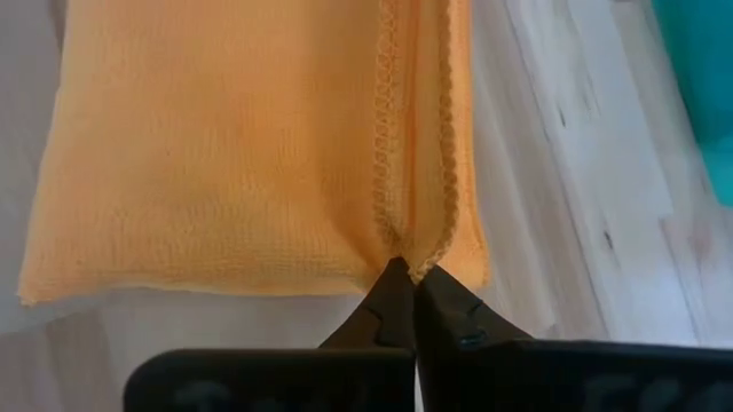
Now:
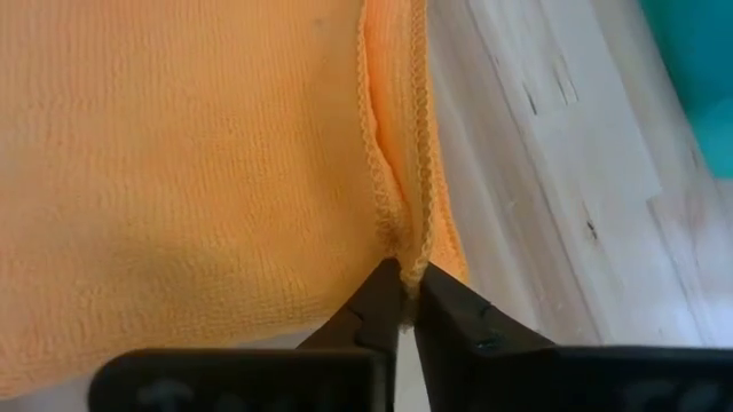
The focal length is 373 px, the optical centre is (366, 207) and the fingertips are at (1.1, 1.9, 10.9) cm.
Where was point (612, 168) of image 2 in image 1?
[629, 185]
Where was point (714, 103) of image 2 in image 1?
[725, 137]
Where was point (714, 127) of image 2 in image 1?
[723, 159]
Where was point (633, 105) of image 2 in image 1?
[651, 131]
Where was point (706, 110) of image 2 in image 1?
[717, 143]
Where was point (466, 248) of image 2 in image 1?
[491, 241]
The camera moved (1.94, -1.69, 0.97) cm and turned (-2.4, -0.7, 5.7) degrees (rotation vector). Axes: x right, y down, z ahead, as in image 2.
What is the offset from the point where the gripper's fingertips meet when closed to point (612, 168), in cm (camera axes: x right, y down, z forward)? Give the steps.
Match in image 1: (629, 185)
Lens distortion: small
Corrected for the turn = (629, 185) rotated by (2.4, 0.7, -5.7) degrees = (633, 142)
Parallax in y = 142 - 168 = -26 px
Pixels from centre = 142 - 207 = -65 px
Depth = (focal length · move down - pixels from centre · move ahead) / parallax = (373 · (-1.69) - (-65) · 0.97) / (-26) = (-630.37 - (-63.05)) / (-26) = -567.32 / (-26) = 21.8 cm
Right of the camera = (x - centre x) · depth / focal length = (612 - 366) · 21.8 / 373 = 14.4 cm
Down from the camera = (y - centre y) · depth / focal length = (168 - 207) · 21.8 / 373 = -2.3 cm
From the fingertips = (right, down, depth) - fingertips = (14.4, -2.3, 21.8) - (1.1, 1.9, 10.9) = (13.3, -4.2, 10.9) cm
If I closed now, would that point be between the fingertips? no
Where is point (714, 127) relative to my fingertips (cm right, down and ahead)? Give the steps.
Match in image 1: (723, 159)
Lens distortion: small
Corrected for the turn = (723, 159) rotated by (2.4, 0.7, -5.7) degrees = (727, 106)
Parallax in y = 106 - 127 = -21 px
Pixels from centre = 106 - 207 = -101 px
Depth = (focal length · move down - pixels from centre · move ahead) / parallax = (373 · (-1.69) - (-101) · 0.97) / (-21) = (-630.37 - (-97.97)) / (-21) = -532.4 / (-21) = 25.4 cm
Right of the camera ≈ 24.0 cm
Down from the camera ≈ -5.5 cm
From the fingertips = (right, down, depth) - fingertips = (24.0, -5.5, 25.4) - (1.1, 1.9, 10.9) = (22.9, -7.4, 14.5) cm
If I closed now, would that point be between the fingertips? no
